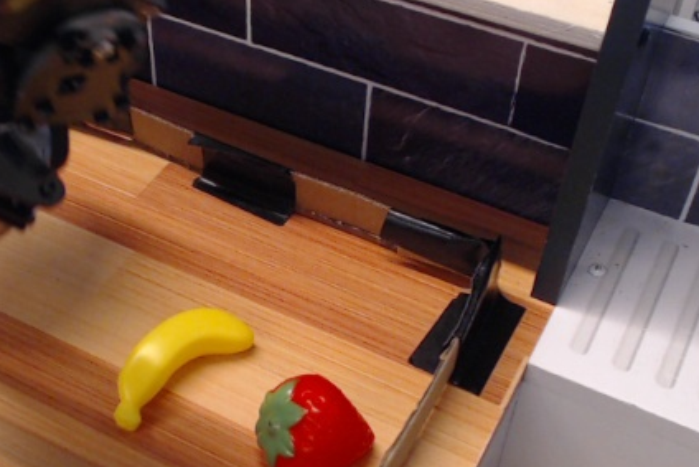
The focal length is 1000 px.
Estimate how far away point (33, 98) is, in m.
0.255
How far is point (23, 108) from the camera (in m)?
0.260
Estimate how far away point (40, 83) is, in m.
0.245
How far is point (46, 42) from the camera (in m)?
0.229
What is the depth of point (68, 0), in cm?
21.1
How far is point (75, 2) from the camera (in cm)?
21.3
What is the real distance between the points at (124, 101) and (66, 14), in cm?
6.6
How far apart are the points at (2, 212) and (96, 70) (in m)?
0.117
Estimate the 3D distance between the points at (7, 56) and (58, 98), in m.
0.017
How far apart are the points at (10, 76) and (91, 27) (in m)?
0.040
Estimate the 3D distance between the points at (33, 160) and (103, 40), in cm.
11.6
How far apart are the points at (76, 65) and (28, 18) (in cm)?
2.7
